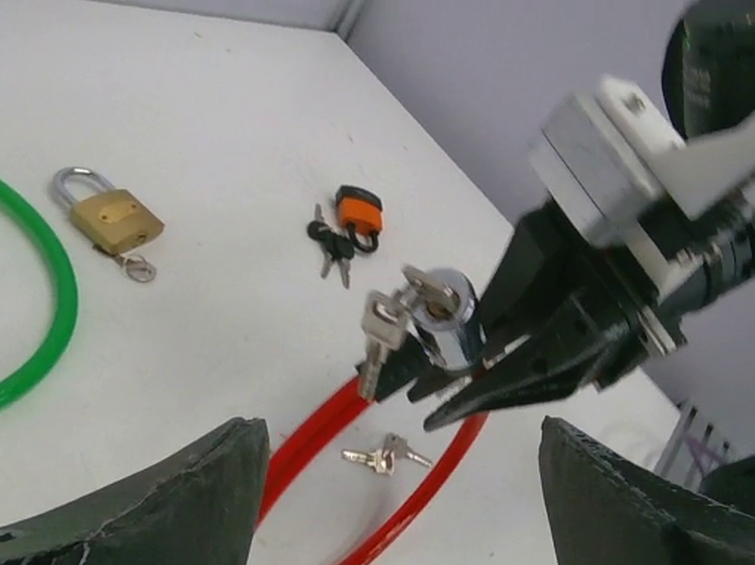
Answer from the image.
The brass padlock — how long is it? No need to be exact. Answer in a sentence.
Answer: I make the brass padlock about 7 centimeters.
